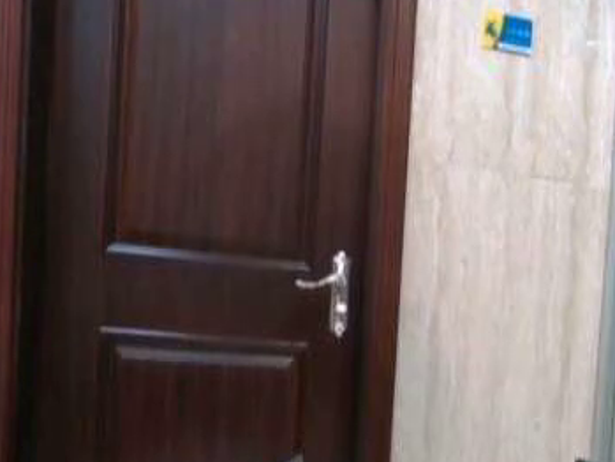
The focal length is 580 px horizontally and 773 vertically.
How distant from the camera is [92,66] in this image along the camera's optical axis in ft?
4.34

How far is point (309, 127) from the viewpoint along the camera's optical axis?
1.35 metres

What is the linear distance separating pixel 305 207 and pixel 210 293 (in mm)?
255

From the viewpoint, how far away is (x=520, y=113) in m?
1.28

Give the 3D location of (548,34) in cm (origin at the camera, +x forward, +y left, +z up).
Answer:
(128.7, -56.7, 34.9)

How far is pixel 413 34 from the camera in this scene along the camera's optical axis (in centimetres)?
124.6

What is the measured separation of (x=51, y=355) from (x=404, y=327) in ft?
2.44

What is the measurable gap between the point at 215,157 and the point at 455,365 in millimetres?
638

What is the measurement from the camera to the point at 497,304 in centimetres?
125.5

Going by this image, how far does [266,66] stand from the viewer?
134.7 centimetres

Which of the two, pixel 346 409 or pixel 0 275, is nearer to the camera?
pixel 0 275

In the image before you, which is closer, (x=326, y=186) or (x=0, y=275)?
(x=0, y=275)

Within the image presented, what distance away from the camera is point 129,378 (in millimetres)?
1307

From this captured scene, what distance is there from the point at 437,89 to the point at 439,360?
0.46 metres

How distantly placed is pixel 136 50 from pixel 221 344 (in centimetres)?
50.9

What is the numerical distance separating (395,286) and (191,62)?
1.904 feet

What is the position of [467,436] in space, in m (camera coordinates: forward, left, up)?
(1.239, -0.364, -0.350)

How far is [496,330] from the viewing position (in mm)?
1252

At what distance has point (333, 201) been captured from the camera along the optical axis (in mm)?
1342

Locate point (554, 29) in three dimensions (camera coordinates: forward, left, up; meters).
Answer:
(1.288, -0.580, 0.359)
